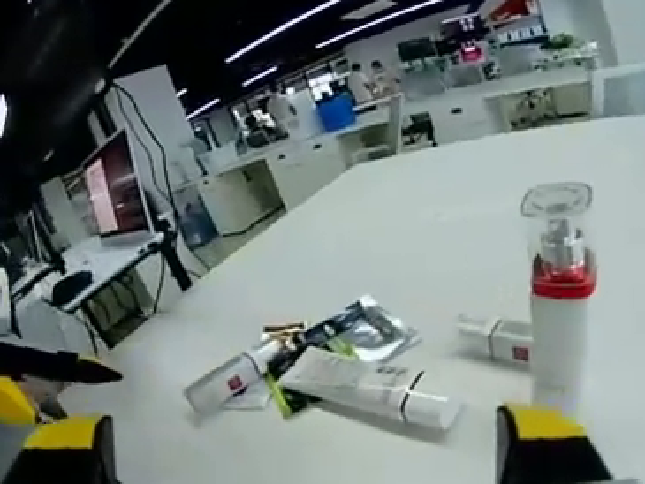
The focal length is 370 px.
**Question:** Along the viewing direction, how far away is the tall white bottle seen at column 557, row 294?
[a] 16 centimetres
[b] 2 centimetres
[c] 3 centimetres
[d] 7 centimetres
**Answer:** [a] 16 centimetres

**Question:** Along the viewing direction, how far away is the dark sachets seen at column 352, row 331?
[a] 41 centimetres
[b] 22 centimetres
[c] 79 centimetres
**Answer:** [a] 41 centimetres

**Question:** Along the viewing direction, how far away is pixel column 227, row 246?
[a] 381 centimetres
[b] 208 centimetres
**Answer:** [a] 381 centimetres

